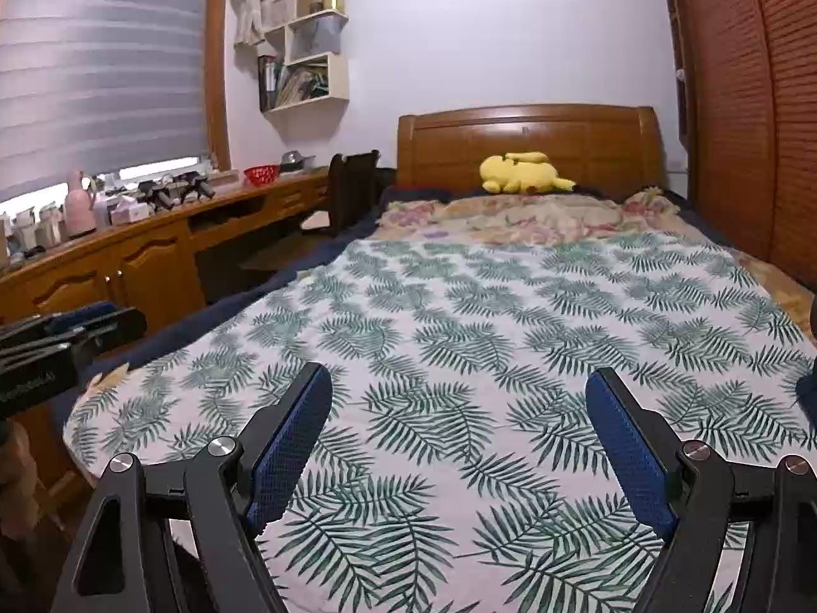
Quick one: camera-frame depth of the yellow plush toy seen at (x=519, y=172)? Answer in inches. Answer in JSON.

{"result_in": 72.6}

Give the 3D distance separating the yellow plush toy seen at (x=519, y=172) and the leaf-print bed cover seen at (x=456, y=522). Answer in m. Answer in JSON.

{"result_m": 1.714}

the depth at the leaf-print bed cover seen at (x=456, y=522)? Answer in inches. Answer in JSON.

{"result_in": 12.1}

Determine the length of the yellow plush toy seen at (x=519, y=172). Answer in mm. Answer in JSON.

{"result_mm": 384}

